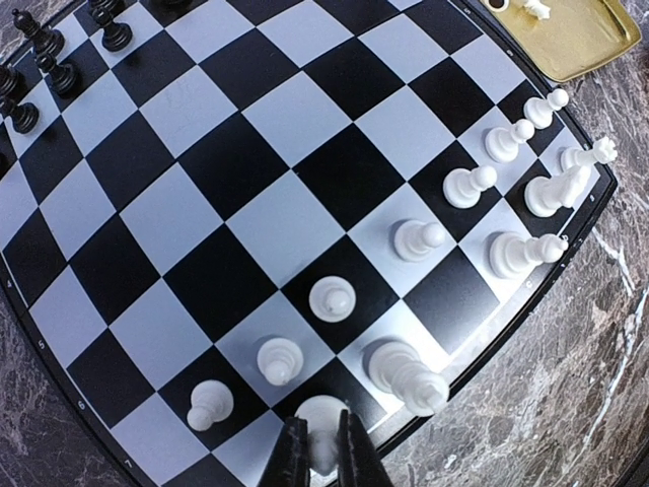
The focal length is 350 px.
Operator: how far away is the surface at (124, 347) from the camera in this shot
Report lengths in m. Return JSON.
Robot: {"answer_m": 0.117}
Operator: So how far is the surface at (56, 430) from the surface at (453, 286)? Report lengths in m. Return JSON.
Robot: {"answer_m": 0.201}
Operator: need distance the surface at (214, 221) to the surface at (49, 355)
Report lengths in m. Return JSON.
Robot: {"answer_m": 0.096}
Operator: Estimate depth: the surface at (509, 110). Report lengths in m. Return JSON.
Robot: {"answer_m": 0.138}
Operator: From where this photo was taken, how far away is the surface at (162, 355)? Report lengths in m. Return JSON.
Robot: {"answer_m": 0.118}
